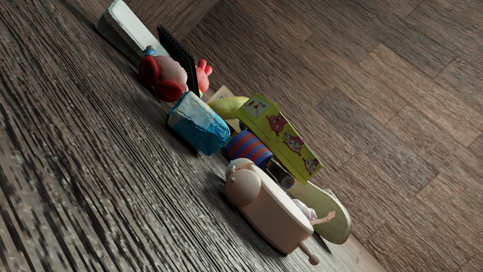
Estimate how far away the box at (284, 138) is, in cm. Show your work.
Opposite edges: (247, 101), (314, 175)
True span: about 23.9 cm
Apparent span = sqrt((314 - 247)^2 + (175 - 101)^2) = 100 px
Focal length: about 350 px
Distance from the camera = focal length * true span / apparent span = 350 * 23.9 / 100 = 83.7 cm
